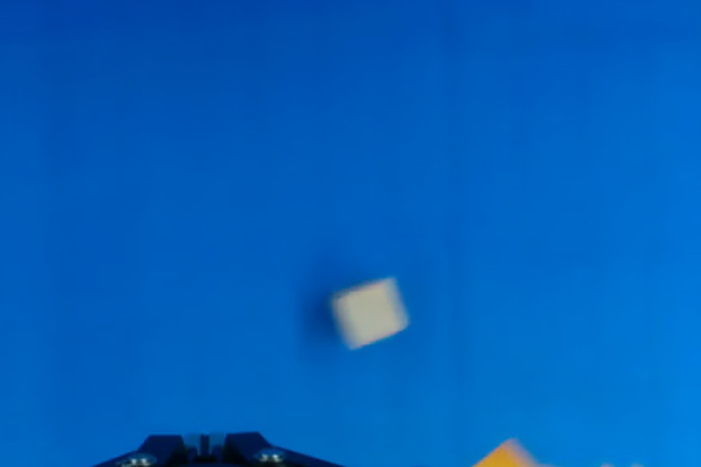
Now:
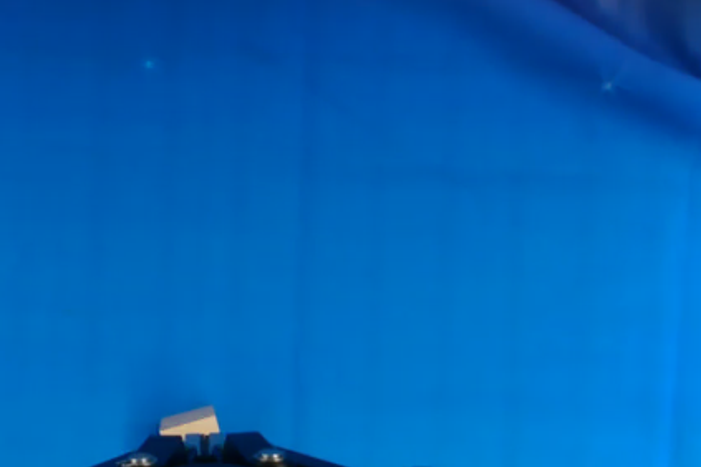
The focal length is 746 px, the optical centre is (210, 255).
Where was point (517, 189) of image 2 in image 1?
[642, 38]
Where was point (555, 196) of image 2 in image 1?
[677, 42]
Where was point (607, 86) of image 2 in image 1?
out of view
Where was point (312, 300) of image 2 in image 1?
[463, 160]
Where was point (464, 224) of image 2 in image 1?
[597, 75]
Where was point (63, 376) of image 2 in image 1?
[241, 253]
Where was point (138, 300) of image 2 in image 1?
[302, 175]
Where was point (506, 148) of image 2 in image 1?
[628, 0]
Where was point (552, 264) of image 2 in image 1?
[680, 105]
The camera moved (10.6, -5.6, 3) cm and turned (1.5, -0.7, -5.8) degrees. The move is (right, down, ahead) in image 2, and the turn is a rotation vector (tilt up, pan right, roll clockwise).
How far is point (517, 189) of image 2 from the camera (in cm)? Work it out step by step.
Same point in image 1: (642, 38)
Lens distortion: small
Without the rotation = (642, 38) rotated by (-1.5, 0.7, 5.8) degrees = (670, 103)
Parallax in x = 670 - 517 = 153 px
Pixels from centre = 670 - 210 = 460 px
Depth = (focal length · move right - pixels from centre · move ahead) / parallax = (746 · 10.6 - 460 · 3) / 153 = (7907.6 - 1380) / 153 = 6527.6 / 153 = 42.7 cm
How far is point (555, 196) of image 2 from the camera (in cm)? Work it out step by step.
Same point in image 1: (677, 42)
Lens distortion: small
Without the rotation = (677, 42) rotated by (-1.5, 0.7, 5.8) degrees = (705, 110)
Parallax in x = 705 - 555 = 150 px
Pixels from centre = 705 - 210 = 495 px
Depth = (focal length · move right - pixels from centre · move ahead) / parallax = (746 · 10.6 - 495 · 3) / 150 = (7907.6 - 1485) / 150 = 6422.6 / 150 = 42.8 cm
